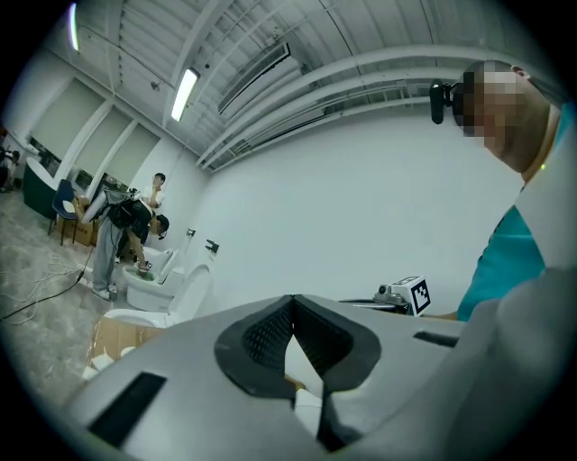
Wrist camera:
Guess how far the spot at pixel column 222, row 285 is from the lens. (Unit: metres)
Answer:
The distance between the lens and the spot at pixel column 222, row 285 is 1.08 m.
how far away is the spot at pixel column 222, row 285 from the spot at pixel column 227, row 167
(Unit: metres)
Answer:
From the spot at pixel column 227, row 167 to the spot at pixel column 222, row 285 it is 2.43 m.
depth check: the spot at pixel column 277, row 173 vs the spot at pixel column 180, row 154, which is farther
Answer:
Between the spot at pixel column 277, row 173 and the spot at pixel column 180, row 154, the one lying at greater depth is the spot at pixel column 180, row 154.
How far into the scene is the spot at pixel column 329, row 286, counting from the camera, in metres?
Answer:
The spot at pixel column 329, row 286 lies at roughly 0.61 m from the camera.
The spot at pixel column 183, row 149 or the spot at pixel column 339, row 269: which one is farther away from the camera?
Answer:
Of the pair the spot at pixel column 183, row 149 and the spot at pixel column 339, row 269, the one farther out is the spot at pixel column 183, row 149.
